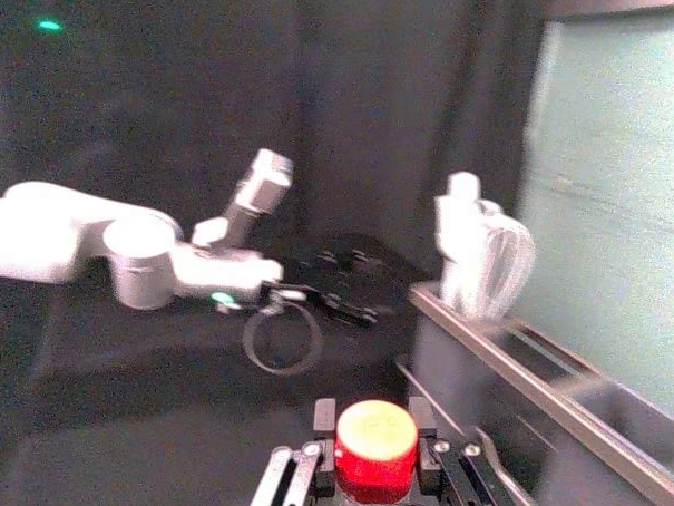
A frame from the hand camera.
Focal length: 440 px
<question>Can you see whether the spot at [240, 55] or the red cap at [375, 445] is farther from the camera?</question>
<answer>the spot at [240, 55]</answer>
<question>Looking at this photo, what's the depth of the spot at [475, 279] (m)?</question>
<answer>0.352 m</answer>
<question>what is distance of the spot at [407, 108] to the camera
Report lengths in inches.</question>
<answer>34.9 in</answer>
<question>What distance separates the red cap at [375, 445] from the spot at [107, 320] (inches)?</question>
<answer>22.0 in</answer>
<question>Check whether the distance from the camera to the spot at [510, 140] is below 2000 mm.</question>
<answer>yes</answer>
